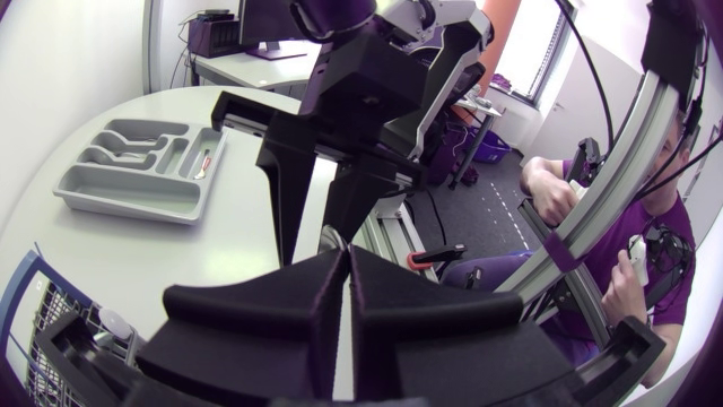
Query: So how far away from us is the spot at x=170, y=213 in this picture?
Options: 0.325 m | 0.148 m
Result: 0.325 m
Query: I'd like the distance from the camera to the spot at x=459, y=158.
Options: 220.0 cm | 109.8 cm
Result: 220.0 cm
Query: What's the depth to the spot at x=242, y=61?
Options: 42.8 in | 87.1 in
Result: 42.8 in
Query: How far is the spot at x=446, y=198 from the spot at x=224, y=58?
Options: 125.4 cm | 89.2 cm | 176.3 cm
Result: 176.3 cm
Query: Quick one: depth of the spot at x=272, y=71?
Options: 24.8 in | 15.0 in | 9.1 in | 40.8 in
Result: 40.8 in
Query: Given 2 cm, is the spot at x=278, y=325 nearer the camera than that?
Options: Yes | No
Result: No
